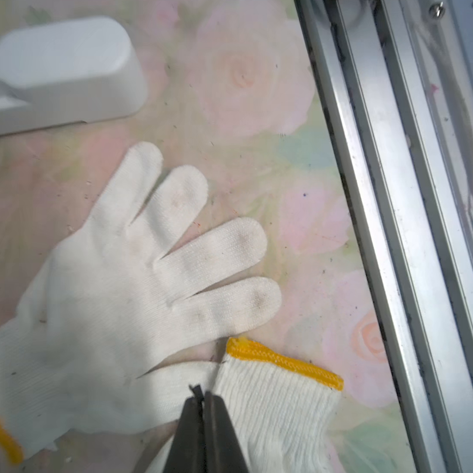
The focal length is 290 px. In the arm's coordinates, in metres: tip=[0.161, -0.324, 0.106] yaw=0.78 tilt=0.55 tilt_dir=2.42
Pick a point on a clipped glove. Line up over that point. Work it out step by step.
Clipped glove: at (113, 308)
Spot straight below the gripper: (208, 334)
Gap right in the image ≈ -0.059 m
Gap up in the image ≈ 0.015 m
Image right, in the arm's axes = (cos(yaw), sin(yaw)) = (cos(0.78), sin(0.78)) = (0.711, 0.703)
Image up, in the arm's axes = (-sin(yaw), cos(yaw)) = (-0.703, 0.711)
Move = gap right × image right + gap up × image up = -0.059 × (0.711, 0.703) + 0.015 × (-0.703, 0.711) = (-0.052, -0.031) m
Goal = tip + move = (0.161, -0.324) + (-0.052, -0.031) = (0.109, -0.355) m
Length of the move = √((-0.052)² + (-0.031)²) = 0.061 m
Lined up before the move (within 0.02 m)? 0.061 ≥ 0.02, so no
